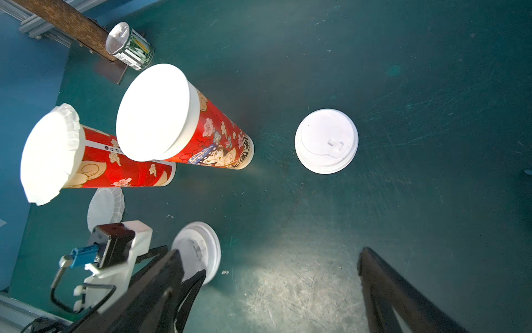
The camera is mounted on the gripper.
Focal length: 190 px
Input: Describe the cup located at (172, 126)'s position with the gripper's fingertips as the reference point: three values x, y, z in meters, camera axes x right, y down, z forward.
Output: (-0.082, -0.075, 0.068)
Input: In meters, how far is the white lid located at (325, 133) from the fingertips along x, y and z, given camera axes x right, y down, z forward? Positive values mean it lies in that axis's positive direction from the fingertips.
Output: (0.087, -0.082, 0.176)
